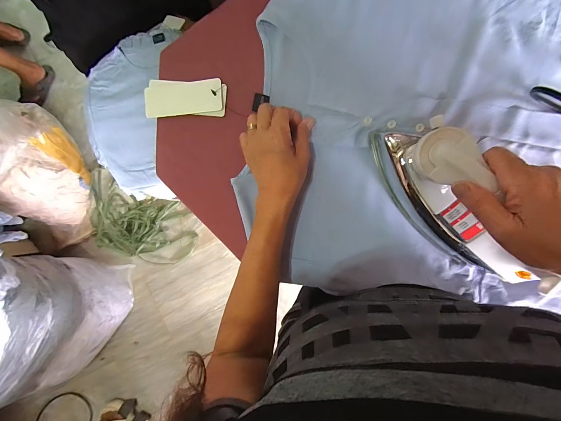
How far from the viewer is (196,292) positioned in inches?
52.31

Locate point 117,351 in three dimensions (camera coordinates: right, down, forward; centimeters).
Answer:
(-79.4, 68.9, 129.7)

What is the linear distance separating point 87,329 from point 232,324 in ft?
3.684

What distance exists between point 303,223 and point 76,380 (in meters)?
1.509

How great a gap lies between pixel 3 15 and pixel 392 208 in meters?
2.355

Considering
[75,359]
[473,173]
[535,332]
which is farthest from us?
[75,359]

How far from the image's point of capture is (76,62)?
728 mm

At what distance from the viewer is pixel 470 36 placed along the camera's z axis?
336mm

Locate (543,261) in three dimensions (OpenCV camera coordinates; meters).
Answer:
(0.208, 0.040, 0.210)

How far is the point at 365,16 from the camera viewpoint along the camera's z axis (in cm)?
35.5

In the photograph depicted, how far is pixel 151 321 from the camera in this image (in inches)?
49.81

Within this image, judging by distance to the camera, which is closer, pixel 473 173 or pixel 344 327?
pixel 344 327

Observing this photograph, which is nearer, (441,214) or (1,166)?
(441,214)

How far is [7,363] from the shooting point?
838 millimetres

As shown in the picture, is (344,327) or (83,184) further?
(83,184)

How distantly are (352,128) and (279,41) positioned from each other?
155 millimetres

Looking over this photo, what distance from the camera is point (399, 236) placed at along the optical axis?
1.196 feet

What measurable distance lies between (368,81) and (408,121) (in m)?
0.076

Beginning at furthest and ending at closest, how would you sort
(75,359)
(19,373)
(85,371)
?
1. (85,371)
2. (75,359)
3. (19,373)

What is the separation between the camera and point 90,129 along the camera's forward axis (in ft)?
2.082

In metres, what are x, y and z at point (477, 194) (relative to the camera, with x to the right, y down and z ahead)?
(0.173, -0.014, 0.234)

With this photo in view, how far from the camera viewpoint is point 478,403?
138 millimetres

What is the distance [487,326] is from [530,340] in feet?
0.068
